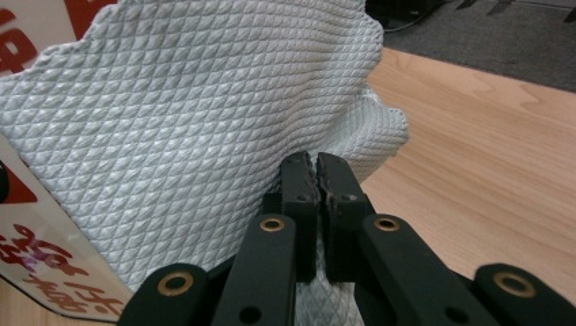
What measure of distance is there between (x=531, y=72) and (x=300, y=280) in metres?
1.285

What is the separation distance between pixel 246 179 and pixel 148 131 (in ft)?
0.101

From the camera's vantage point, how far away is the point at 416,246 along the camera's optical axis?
0.204 ft

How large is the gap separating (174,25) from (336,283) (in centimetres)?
7.9

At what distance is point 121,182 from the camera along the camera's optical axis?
0.254 feet

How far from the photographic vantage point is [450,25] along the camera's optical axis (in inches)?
49.95

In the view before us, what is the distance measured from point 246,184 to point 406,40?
4.770 feet

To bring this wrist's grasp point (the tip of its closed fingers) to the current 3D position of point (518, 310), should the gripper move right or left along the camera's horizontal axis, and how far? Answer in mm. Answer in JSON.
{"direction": "right", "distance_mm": 30}

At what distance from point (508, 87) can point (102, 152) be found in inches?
12.57

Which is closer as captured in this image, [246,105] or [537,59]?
[246,105]

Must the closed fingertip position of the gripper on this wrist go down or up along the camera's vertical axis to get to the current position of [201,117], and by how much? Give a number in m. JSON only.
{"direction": "up", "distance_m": 0.021}

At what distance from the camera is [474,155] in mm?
239

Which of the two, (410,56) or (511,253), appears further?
(410,56)

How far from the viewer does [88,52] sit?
6.8 centimetres

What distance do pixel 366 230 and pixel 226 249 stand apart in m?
0.048

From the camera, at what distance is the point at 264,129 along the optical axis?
0.092 metres

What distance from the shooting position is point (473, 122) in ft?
0.841

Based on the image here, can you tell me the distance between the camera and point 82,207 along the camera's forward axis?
0.249 feet

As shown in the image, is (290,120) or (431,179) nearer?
(290,120)

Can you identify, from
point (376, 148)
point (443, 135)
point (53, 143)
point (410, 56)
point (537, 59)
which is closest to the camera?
point (53, 143)

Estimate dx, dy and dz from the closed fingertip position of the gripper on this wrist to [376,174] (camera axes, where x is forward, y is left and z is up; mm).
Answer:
(150, -72, -1)

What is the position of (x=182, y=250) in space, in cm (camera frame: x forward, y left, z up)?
(8.7, 3.1, -2.6)

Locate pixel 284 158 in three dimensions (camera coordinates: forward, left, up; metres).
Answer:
(0.102, 0.001, 0.002)

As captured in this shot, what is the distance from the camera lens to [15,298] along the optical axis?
1.098ft

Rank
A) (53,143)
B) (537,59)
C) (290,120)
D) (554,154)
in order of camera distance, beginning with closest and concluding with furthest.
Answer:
(53,143), (290,120), (554,154), (537,59)

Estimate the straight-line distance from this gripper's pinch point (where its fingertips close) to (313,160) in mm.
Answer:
9

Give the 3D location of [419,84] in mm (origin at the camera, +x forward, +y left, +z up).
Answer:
(305, -138, 82)
